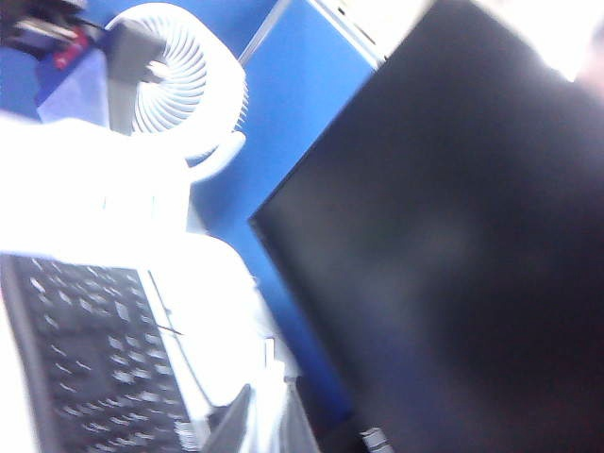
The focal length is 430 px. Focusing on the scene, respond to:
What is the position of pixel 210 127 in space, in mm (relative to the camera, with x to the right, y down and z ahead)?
(-143, -144, 634)

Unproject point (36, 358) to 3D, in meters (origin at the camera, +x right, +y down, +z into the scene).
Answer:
(-0.250, 0.123, 0.397)

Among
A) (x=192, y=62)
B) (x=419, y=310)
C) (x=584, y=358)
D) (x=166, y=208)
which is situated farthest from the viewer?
(x=192, y=62)

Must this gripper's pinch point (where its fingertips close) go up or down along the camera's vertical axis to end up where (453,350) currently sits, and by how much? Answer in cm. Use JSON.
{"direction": "down", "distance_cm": 8.1}

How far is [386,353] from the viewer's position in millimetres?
451

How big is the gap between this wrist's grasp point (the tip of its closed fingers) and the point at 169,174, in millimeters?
73

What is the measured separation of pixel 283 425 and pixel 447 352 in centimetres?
36.0

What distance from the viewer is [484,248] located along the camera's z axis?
38.8 centimetres

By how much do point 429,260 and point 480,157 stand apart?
0.108 metres

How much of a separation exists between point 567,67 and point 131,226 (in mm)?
380

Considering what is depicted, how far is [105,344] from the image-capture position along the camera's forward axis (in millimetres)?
445

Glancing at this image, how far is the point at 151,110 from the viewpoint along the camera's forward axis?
62.2 centimetres

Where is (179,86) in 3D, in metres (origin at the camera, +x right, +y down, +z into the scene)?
(-0.184, -0.200, 0.620)

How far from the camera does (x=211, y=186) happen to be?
835mm

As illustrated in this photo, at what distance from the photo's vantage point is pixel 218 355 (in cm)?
56.6

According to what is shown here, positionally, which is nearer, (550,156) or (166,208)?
(166,208)

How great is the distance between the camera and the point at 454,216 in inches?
15.96

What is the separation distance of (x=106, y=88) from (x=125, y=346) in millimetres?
359

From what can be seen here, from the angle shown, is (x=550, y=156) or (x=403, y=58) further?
(x=403, y=58)

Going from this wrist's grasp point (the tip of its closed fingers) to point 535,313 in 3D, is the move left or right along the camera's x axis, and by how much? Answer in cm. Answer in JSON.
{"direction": "right", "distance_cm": 20.0}

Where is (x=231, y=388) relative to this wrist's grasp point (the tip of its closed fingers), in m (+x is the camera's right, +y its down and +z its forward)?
(-0.086, 0.167, 0.444)

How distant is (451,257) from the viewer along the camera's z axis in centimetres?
40.7

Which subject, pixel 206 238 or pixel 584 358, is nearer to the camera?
pixel 584 358

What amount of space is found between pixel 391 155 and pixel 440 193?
6.8cm

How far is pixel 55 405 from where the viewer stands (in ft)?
1.232

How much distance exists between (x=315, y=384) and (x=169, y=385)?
9.90 inches

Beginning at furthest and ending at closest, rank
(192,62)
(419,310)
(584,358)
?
(192,62) > (419,310) > (584,358)
